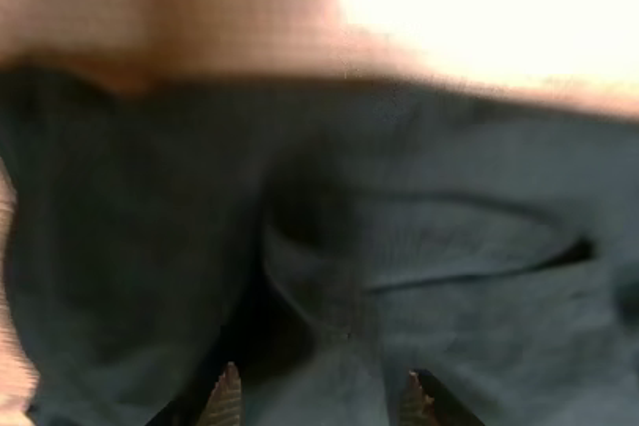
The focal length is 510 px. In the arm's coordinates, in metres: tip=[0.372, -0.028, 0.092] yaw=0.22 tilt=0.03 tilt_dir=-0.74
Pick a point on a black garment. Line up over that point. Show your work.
Black garment: pixel (564, 258)
Spot straight below the gripper: (316, 174)
Error right in the image: about 0.098 m
Error up in the image: about -0.035 m
Image right, in the arm's axes = (cos(yaw), sin(yaw)) = (cos(0.22), sin(0.22)) = (0.976, 0.218)
Image up, in the arm's axes = (-sin(yaw), cos(yaw)) = (-0.218, 0.976)
Move = error right * image right + error up * image up = 0.098 * (0.976, 0.218) + (-0.035) * (-0.218, 0.976) = (0.103, -0.013) m
New position = tip + move = (0.372, -0.028) + (0.103, -0.013) = (0.475, -0.041) m
Length of the move = sqrt(0.103^2 + (-0.013)^2) = 0.104 m
Lined up already (within 0.02 m)? 0.104 >= 0.02, so no
